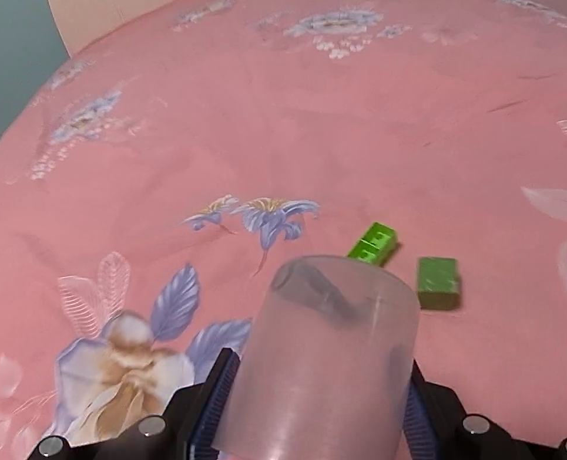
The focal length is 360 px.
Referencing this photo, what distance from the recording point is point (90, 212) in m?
0.436

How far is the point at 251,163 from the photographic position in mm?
408

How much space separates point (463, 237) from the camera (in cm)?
28.1

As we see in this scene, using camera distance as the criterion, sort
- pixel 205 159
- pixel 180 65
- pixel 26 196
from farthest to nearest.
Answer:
pixel 180 65 → pixel 26 196 → pixel 205 159

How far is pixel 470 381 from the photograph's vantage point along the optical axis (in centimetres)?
20.3

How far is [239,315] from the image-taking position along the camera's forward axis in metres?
0.280

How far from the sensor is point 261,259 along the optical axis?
0.310 meters

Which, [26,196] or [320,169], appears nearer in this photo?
[320,169]

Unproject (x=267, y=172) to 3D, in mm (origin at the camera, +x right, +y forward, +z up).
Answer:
(-18, 390, 63)

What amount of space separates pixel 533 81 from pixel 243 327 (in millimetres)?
524

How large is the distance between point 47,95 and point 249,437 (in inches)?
58.36

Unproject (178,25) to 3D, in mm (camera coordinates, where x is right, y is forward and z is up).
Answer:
(-385, 1094, 731)

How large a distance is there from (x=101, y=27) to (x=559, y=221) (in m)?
2.043

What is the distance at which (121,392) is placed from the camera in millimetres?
259

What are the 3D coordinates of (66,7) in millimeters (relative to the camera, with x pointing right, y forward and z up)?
(-1157, 1364, 1195)

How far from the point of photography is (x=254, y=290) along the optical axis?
0.293 m

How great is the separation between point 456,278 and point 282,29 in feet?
2.394

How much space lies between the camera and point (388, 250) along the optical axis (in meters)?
0.283

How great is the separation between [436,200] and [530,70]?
0.366 meters

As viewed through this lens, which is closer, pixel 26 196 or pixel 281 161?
pixel 281 161

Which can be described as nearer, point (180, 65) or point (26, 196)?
point (26, 196)

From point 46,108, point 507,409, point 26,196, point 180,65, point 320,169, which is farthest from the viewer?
point 46,108

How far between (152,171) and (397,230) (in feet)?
1.062
